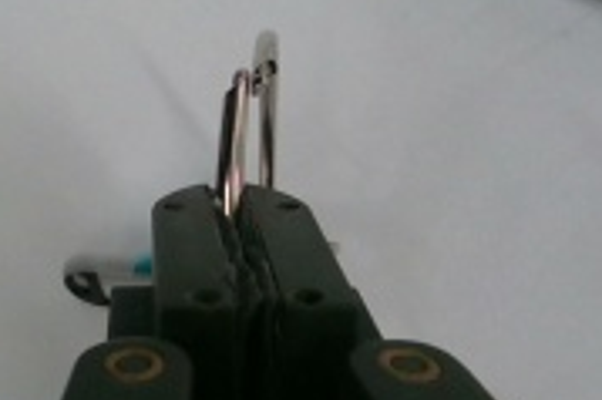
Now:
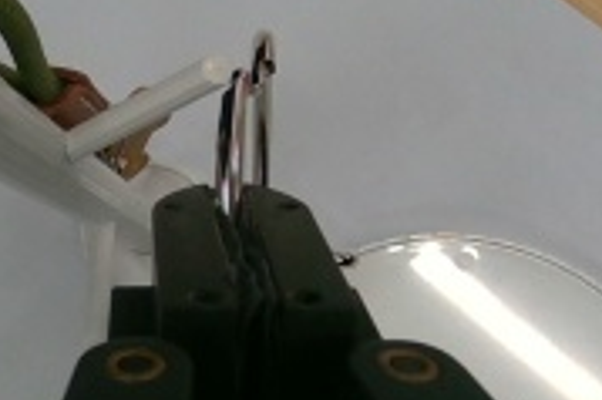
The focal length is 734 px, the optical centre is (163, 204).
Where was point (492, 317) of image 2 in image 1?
out of view
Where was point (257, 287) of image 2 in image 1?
on the gripper
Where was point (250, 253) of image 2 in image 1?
on the gripper
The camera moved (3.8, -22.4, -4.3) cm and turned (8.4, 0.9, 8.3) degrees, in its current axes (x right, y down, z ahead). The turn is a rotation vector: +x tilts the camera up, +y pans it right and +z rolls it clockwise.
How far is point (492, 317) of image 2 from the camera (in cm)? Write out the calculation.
Same point in image 1: out of view, so can't triangulate
Depth by eye ≈ 27.4 cm
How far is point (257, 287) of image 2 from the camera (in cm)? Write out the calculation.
Same point in image 1: it moves with the camera, so can't triangulate
Depth by eye ≈ 9.0 cm
